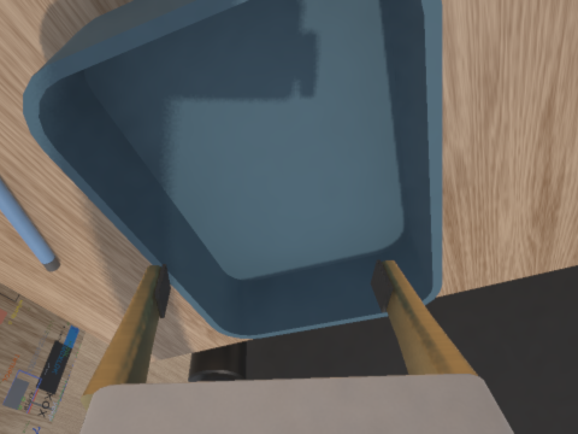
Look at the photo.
What is the Euclidean distance between the marker at column 15, row 213 and the bin at column 259, row 148?
Approx. 21.5 cm.

From where this photo was taken, how far away is the bin at column 259, row 148?
Approx. 26.4 cm.

Measure how far the surface at column 184, row 328 and the surface at column 405, row 21 are from each other.
Approx. 41.7 cm.

Estimate the camera's range to the marker at column 15, row 213.
Approx. 28.2 cm.

Kindly provide the distance between the surface at column 517, row 94 and the surface at column 263, row 42.
Approx. 17.4 cm.

